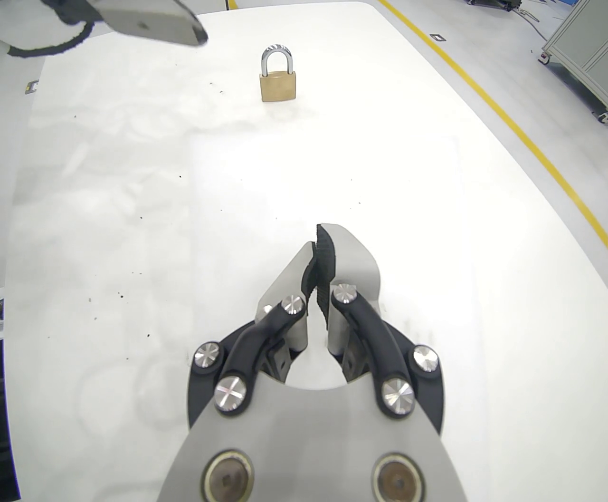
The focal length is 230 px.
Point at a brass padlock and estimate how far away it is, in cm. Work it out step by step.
Location: (277, 86)
Edge pixels: (261, 72), (295, 72)
Span in pixels = 295 - 261 = 34 px
Actual span ≈ 4.1 cm
Distance = focal length · actual span / span in pixels = 230 · 4.1 / 34 = 27.7 cm
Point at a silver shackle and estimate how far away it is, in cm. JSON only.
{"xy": [277, 47], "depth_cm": 24.4}
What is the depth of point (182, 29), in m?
0.106
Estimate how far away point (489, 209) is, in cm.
25.9
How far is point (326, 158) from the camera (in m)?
0.266
